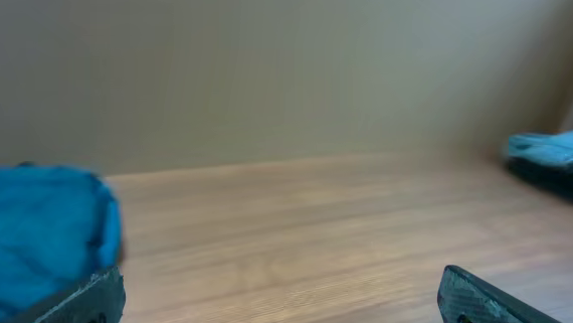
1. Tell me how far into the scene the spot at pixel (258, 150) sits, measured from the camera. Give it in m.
0.651 m.
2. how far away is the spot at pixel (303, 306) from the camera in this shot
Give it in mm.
333 mm.
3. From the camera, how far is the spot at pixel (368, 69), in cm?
64.8 cm.
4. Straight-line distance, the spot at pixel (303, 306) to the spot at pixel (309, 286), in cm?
2.9 cm.
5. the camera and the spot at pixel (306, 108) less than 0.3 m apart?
No.
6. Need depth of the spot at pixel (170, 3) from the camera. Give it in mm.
497 mm.
